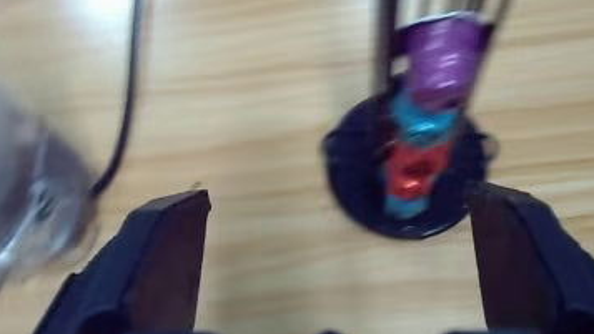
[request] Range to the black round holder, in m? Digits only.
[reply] 0.340
